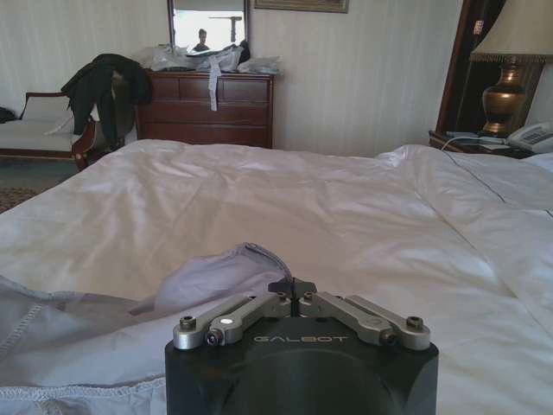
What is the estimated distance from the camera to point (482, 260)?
63.0cm

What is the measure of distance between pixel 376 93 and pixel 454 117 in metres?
0.757

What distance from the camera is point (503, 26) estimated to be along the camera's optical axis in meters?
1.780

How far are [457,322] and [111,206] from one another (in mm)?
764

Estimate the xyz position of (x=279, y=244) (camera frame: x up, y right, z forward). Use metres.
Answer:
(-0.070, 0.014, 0.681)

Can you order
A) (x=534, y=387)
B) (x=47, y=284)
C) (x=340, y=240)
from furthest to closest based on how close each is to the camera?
(x=340, y=240)
(x=47, y=284)
(x=534, y=387)

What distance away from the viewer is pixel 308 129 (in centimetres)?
332.9

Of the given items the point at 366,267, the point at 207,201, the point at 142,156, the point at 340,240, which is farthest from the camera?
the point at 142,156

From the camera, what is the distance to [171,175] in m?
1.082

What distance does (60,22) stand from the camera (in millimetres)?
3014

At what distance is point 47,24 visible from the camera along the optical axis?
3.022m

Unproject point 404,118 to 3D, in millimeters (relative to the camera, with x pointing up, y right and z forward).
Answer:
(887, 1280, 3265)

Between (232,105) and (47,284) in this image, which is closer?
(47,284)

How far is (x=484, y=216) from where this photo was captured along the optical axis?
73.1 cm

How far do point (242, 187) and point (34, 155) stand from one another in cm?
254.4

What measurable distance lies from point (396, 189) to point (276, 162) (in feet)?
1.426

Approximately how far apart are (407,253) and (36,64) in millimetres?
3811

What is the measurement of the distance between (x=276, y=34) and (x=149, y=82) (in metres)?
1.200

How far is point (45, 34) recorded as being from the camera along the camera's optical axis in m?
3.054

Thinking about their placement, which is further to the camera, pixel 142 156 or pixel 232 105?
pixel 232 105

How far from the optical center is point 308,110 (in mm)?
3260

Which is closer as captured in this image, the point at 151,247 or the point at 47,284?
the point at 47,284

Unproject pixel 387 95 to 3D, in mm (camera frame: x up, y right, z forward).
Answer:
(1079, 1087, 3189)
